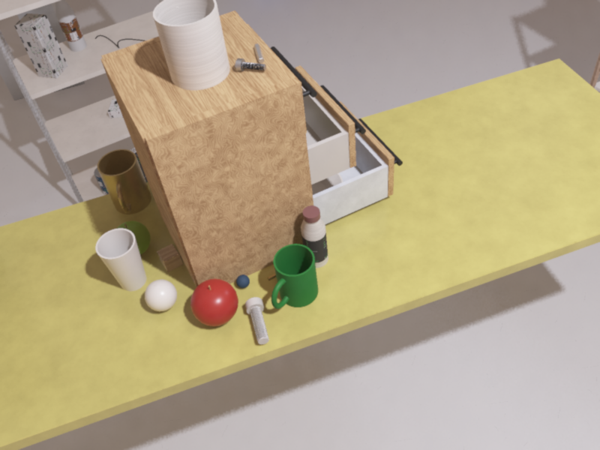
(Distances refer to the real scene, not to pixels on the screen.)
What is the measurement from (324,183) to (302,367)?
0.88m

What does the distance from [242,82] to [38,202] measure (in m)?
1.93

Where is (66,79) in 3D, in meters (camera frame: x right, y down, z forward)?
(-0.793, -0.493, 2.105)

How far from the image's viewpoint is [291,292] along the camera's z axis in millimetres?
1065

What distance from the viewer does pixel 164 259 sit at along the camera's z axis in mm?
1159

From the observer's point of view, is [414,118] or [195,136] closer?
[195,136]

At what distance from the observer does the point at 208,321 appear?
1047mm

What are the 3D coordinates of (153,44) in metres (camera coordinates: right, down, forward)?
(-0.242, -0.297, 1.022)

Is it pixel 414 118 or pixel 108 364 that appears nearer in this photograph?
pixel 108 364

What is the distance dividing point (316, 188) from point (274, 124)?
33.3cm

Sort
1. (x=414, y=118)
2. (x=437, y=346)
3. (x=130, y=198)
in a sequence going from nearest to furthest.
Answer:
(x=130, y=198) < (x=414, y=118) < (x=437, y=346)

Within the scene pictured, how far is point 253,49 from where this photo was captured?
0.98 m

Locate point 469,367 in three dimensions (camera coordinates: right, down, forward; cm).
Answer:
(52.0, 43.9, 190.5)

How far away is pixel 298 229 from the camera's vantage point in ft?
3.72

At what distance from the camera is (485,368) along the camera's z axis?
189.8cm

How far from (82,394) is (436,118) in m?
0.93

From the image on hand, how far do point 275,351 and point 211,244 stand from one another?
21.3cm

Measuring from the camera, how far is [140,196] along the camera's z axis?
50.10 inches

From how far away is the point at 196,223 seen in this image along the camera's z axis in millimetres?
1004

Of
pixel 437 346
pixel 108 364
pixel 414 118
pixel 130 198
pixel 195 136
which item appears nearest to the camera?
pixel 195 136

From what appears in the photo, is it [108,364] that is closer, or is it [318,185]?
[108,364]

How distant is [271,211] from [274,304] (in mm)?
161

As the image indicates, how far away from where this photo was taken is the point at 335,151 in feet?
3.55
